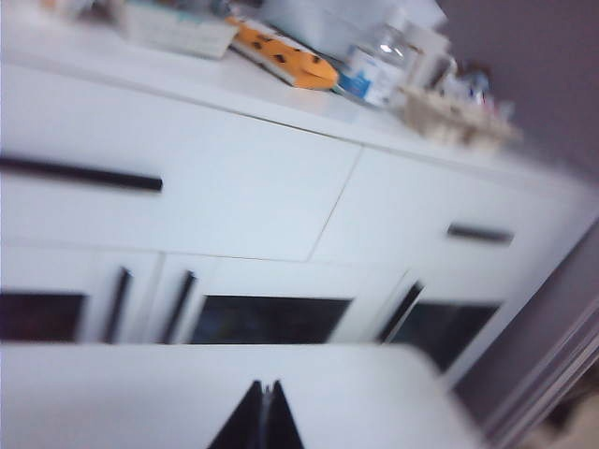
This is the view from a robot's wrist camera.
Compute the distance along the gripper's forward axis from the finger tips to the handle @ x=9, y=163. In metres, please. 0.291 metres from the fingertips.
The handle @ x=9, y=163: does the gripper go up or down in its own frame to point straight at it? Move the gripper down.
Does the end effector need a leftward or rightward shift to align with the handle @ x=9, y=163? Easy: left.
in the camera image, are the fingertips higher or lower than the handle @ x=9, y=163 The fingertips are lower in the camera image.
